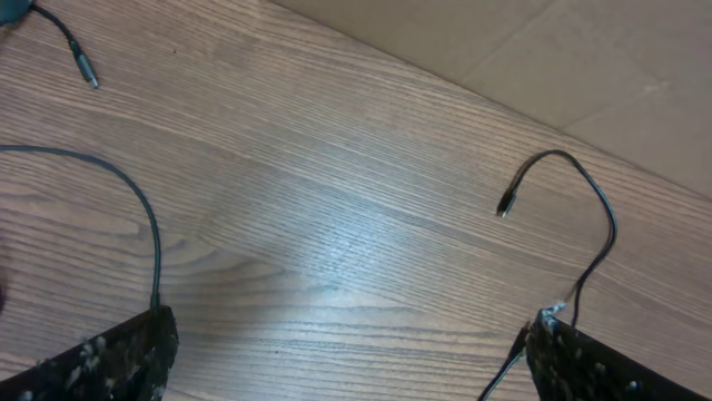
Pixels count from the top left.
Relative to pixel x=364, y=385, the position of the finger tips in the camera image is higher.
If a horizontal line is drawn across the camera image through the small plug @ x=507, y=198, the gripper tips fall below it.
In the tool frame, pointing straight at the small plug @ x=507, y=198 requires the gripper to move down.
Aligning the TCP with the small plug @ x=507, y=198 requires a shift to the right.
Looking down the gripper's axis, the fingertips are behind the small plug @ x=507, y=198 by 11.9 inches.
